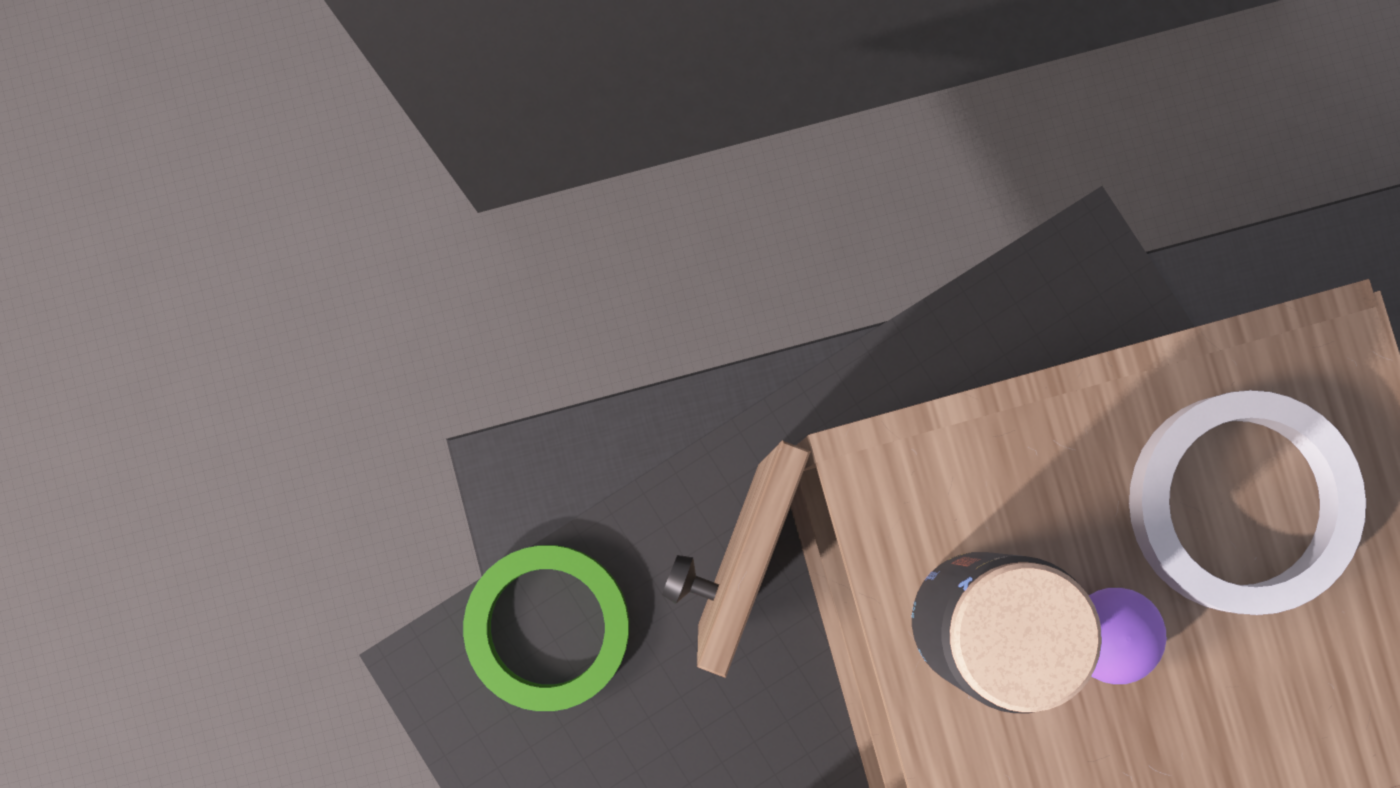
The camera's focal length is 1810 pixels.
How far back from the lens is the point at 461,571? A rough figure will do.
2.07 m
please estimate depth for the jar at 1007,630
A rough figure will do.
0.70 m
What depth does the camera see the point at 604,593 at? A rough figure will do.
1.16 m
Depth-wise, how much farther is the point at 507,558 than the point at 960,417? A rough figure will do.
0.32 m
